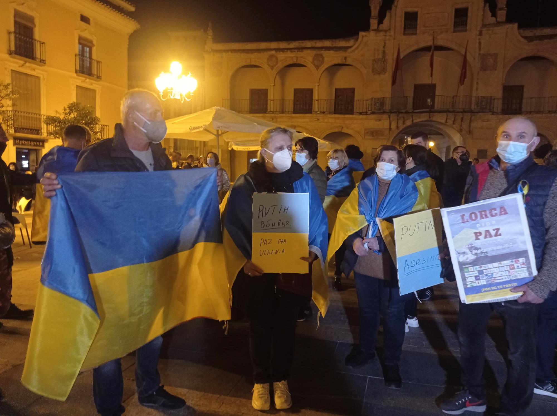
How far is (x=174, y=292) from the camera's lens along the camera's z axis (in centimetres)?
284

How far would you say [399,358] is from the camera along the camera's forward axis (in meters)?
3.34

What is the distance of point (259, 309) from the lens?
2877 millimetres

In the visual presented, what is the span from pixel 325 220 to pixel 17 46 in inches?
879

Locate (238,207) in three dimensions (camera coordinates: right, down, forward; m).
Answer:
(-0.28, 0.00, 2.87)

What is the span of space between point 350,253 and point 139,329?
1.79 metres

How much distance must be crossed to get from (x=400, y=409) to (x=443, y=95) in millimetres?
25054

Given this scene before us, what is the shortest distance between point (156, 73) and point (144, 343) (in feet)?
95.3

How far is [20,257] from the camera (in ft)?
24.0

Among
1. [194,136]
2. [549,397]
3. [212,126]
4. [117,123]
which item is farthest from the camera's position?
[194,136]

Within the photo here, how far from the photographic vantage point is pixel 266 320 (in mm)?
2908

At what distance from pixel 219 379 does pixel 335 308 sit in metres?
2.19

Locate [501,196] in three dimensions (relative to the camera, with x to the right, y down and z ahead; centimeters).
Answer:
(139, -7, 251)

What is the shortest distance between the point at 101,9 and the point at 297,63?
12003mm

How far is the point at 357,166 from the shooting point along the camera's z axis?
5.95 m

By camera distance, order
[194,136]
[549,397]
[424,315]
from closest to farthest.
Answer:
1. [549,397]
2. [424,315]
3. [194,136]

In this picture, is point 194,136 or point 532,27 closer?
point 194,136

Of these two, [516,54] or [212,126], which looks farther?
[516,54]

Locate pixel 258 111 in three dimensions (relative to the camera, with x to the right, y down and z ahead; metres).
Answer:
(-1.34, -6.32, 26.38)

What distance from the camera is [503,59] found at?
73.9 ft

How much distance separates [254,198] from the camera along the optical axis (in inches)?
110

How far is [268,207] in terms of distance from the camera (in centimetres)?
280

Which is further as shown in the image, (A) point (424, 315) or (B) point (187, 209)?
(A) point (424, 315)
